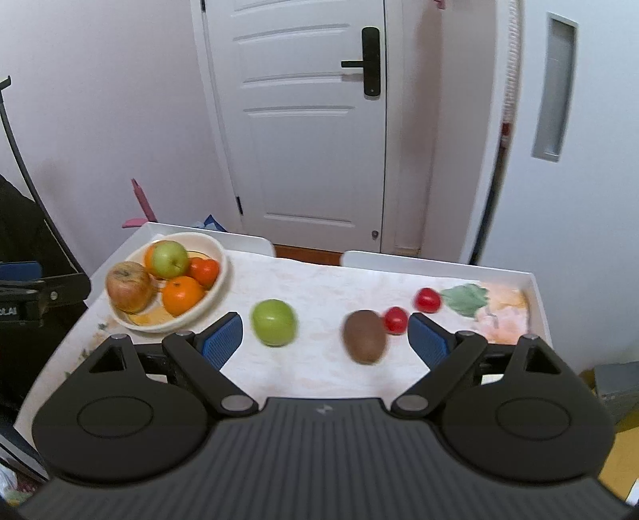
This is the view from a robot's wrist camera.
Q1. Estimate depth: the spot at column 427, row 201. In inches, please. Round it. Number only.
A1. 50

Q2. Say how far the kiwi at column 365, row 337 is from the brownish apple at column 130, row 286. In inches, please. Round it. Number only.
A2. 12

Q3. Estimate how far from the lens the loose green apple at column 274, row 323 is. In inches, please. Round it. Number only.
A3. 12

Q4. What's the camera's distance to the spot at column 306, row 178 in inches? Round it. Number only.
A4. 54

